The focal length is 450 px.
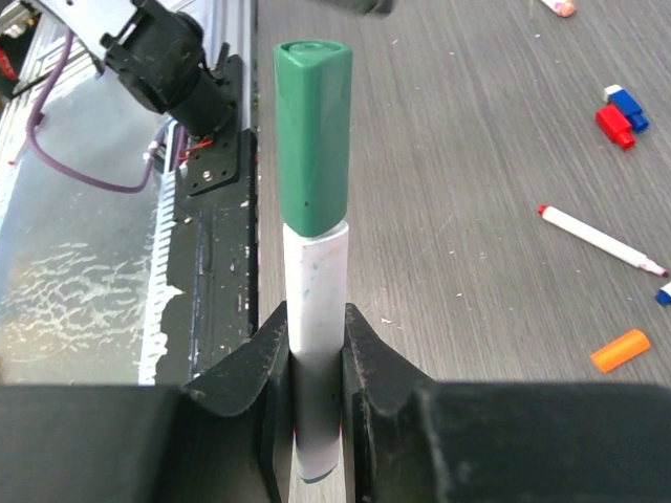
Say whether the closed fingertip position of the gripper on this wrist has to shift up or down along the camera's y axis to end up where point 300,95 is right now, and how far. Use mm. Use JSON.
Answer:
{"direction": "up", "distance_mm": 42}

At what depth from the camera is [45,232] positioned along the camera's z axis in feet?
2.02

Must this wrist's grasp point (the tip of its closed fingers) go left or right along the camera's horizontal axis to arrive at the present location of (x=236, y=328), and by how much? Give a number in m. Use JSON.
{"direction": "left", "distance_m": 0.082}

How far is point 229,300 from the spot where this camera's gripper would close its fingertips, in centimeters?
28.8

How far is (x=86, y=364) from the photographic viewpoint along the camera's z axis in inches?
18.44

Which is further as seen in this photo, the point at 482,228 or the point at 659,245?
the point at 482,228

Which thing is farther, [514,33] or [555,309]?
[514,33]

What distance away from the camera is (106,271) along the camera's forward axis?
1.699ft

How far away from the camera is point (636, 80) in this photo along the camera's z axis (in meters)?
0.34

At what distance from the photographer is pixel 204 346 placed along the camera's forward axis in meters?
0.41

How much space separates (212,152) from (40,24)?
85.0cm

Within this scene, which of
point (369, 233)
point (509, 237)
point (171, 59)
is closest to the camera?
point (509, 237)

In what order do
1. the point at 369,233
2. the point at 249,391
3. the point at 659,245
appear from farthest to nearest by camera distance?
the point at 369,233 > the point at 659,245 > the point at 249,391

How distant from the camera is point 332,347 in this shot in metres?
0.10

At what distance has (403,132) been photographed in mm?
413

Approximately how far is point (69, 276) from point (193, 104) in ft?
0.87

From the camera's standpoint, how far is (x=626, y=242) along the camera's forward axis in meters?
0.29

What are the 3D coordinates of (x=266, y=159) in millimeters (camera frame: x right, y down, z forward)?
(-73, -97, 481)

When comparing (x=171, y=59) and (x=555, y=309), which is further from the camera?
(x=171, y=59)

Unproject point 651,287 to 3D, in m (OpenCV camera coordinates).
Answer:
(0.192, 0.022, 0.277)

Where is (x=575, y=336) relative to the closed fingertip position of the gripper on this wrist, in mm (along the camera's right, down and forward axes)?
(156, 33, 135)

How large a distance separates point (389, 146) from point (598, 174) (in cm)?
16.9

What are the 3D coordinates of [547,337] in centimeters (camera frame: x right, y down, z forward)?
(13.5, 5.5, 29.0)

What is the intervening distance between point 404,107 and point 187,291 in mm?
274

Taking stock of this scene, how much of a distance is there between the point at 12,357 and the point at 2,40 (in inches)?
40.17

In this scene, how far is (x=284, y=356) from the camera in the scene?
0.329ft

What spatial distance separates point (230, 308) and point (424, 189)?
20.4 cm
